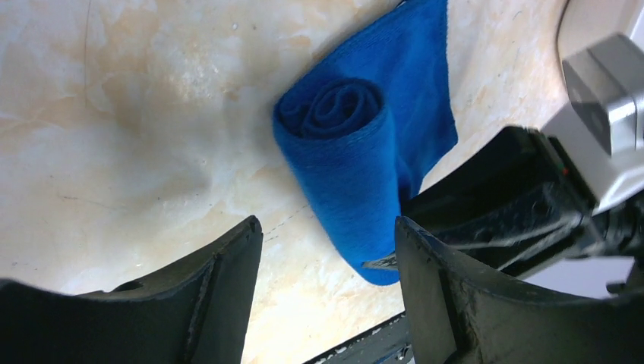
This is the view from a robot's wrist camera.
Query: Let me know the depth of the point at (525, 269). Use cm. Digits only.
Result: 19.1
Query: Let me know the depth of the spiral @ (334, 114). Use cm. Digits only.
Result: 15.6
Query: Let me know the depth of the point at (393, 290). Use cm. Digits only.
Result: 36.9
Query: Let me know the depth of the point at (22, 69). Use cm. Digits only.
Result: 9.8
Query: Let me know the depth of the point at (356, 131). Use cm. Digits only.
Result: 15.0
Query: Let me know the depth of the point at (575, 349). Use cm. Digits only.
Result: 4.6
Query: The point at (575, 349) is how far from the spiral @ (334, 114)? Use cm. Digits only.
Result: 12.7
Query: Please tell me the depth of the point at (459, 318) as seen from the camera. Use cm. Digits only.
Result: 7.7
